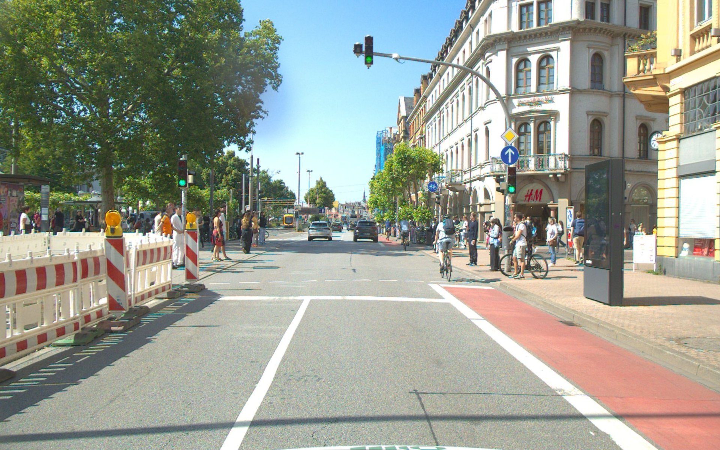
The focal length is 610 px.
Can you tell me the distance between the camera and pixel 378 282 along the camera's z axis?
14448mm

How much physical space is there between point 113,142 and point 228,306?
2403 centimetres

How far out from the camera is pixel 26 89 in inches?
1050

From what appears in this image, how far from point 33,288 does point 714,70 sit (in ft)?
53.6

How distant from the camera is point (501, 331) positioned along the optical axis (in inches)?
341

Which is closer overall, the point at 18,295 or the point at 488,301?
the point at 18,295

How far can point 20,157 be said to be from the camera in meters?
34.6

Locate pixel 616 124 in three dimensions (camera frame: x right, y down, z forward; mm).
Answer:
(15721, -5802, 37937)

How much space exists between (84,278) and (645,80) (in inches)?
669

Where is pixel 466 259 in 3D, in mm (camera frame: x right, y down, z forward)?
(4107, 1477, 24739)

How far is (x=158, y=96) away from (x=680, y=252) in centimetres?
2494

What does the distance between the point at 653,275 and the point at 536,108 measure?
75.2 ft

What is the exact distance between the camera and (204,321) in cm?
916

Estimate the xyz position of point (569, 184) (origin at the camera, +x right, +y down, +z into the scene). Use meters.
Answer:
(12.42, -2.13, 36.95)

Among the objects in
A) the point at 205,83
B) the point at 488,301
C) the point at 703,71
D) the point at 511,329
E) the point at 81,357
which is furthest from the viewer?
the point at 205,83

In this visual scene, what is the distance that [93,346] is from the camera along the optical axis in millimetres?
7780

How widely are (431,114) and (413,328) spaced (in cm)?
5934

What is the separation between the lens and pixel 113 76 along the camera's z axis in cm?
2779

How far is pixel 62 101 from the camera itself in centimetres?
3916

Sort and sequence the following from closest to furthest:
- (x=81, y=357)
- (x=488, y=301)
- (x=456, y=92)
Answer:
1. (x=81, y=357)
2. (x=488, y=301)
3. (x=456, y=92)

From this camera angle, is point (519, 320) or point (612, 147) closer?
point (519, 320)

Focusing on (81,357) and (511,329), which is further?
(511,329)

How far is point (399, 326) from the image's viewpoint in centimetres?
873
